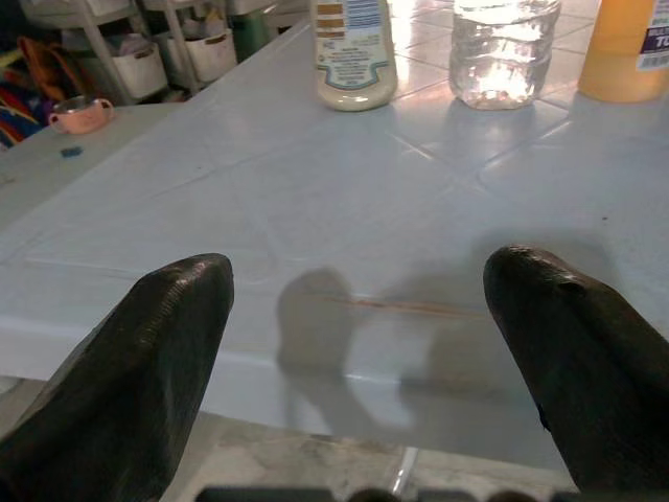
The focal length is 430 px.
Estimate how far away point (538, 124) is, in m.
0.265
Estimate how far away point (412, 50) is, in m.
0.414
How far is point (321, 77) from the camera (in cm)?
29.7
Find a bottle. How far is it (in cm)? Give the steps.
Pixel: (503, 37)
Edge pixels: (451, 54), (550, 54)
Size in the image = 550 - 451 = 99 px
True size: about 6.2 cm
Distance = focal length * true size / size in the image = 430 * 6.2 / 99 = 26.9 cm
